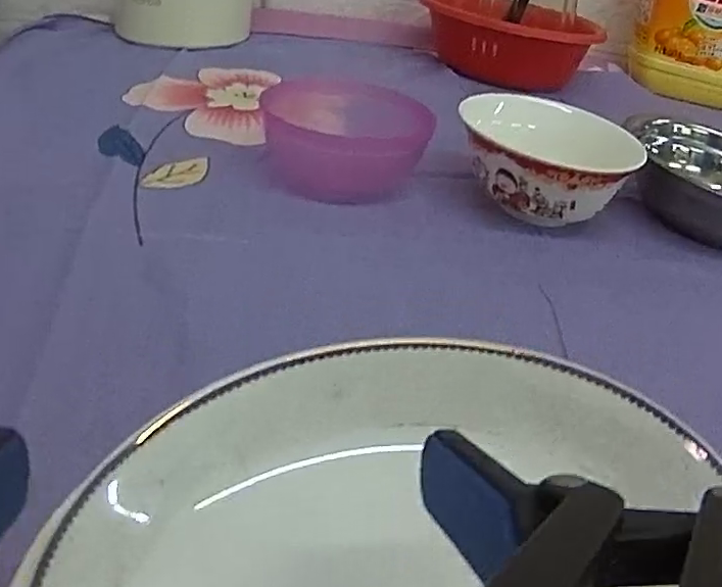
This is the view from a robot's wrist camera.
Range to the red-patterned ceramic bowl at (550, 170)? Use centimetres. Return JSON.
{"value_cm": 37.8}
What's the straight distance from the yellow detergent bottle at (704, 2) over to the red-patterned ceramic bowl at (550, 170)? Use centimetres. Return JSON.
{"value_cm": 47.5}
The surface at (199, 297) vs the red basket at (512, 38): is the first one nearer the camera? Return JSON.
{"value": true}
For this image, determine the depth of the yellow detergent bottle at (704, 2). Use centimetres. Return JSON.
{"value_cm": 69.5}
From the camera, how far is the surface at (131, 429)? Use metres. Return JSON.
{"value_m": 0.246}
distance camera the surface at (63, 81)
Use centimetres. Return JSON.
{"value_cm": 51.7}
